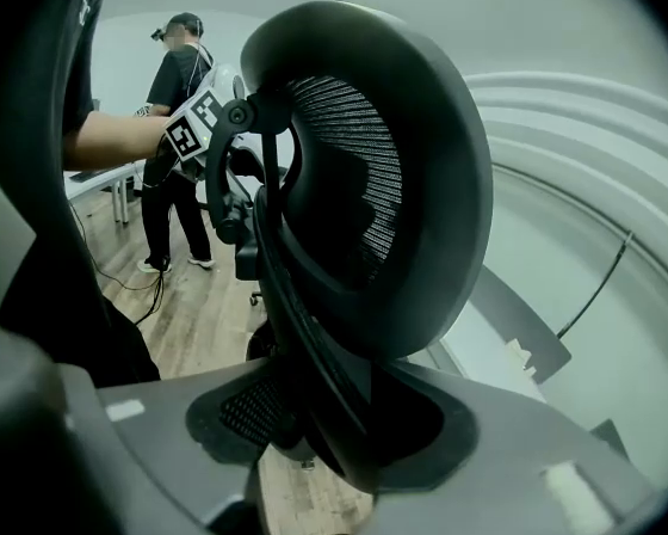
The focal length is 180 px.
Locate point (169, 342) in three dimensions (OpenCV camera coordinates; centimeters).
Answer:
(-98.8, 44.3, 81.4)

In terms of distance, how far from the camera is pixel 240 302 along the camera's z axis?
1261mm

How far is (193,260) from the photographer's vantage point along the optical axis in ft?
4.55

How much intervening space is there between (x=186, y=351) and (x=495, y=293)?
1870 millimetres

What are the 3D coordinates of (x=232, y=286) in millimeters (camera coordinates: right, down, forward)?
(-836, 148, 1361)

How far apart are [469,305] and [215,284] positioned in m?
1.88

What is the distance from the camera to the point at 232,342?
996 mm

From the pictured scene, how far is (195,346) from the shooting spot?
0.87m

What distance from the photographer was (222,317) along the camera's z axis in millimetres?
1106

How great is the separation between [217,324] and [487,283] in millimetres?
1758

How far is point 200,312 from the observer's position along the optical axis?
1061mm

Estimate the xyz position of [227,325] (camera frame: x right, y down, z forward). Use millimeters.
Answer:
(-715, 384, 1072)

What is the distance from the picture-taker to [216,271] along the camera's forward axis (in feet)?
4.64

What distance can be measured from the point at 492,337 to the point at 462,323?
7.54 inches

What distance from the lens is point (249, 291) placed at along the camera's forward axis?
54.48 inches

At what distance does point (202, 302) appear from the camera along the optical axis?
1.12 meters
